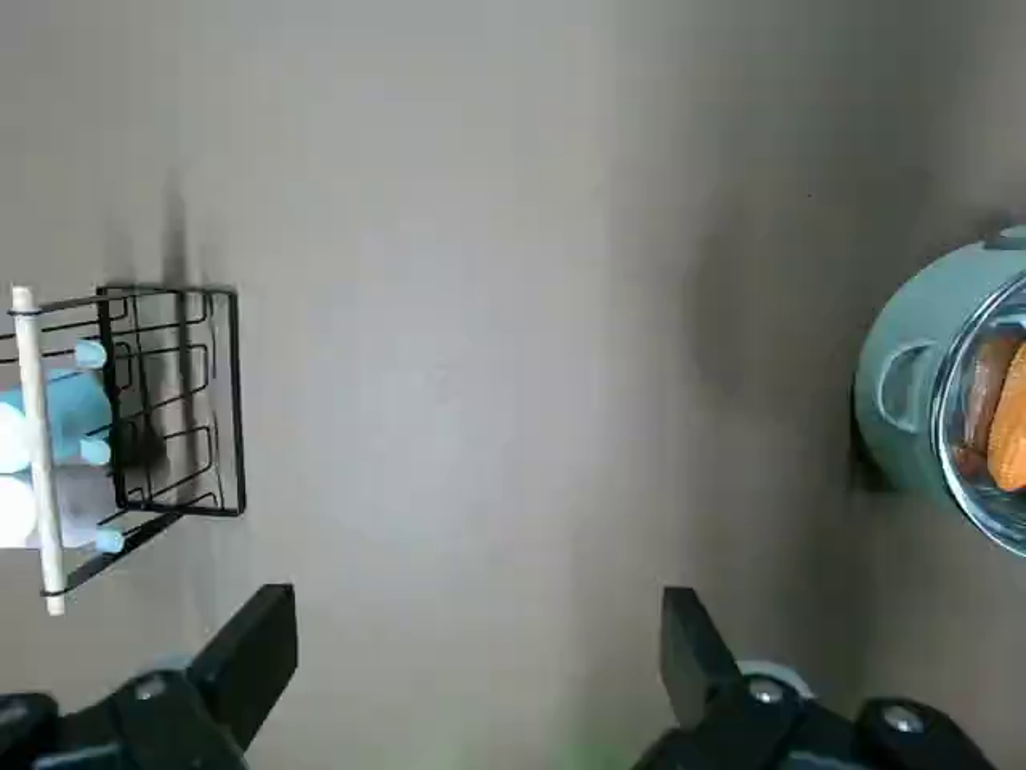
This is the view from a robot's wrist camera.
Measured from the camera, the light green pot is 47.0 centimetres away.
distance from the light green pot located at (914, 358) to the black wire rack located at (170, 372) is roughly 66.3 centimetres
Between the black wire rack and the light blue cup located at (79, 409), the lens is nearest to the light blue cup.
